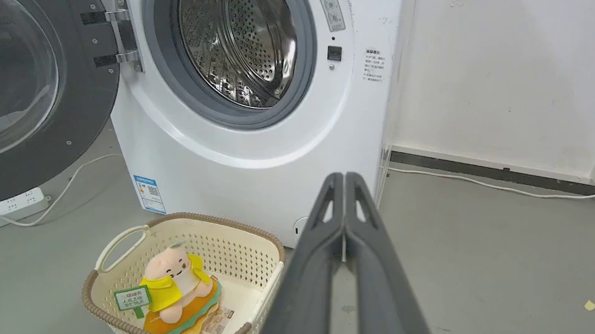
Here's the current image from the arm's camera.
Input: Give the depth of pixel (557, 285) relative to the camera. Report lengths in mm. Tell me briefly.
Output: Somewhere near 633 millimeters.
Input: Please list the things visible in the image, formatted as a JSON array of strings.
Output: ["washing machine", "open washing machine door", "basket", "plush toy", "green sign", "power strip", "cable", "gripper", "wall", "floor"]
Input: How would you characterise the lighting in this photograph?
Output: The scene is brightly and fairly evenly lit.
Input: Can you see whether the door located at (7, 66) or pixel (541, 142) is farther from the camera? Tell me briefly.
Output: The more distant is pixel (541, 142).
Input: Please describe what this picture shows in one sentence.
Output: A dark two-fingered gripper extends towards a white front-loading washing machine with its door open, beside a cream basket holding a plush toy on a grey floor.
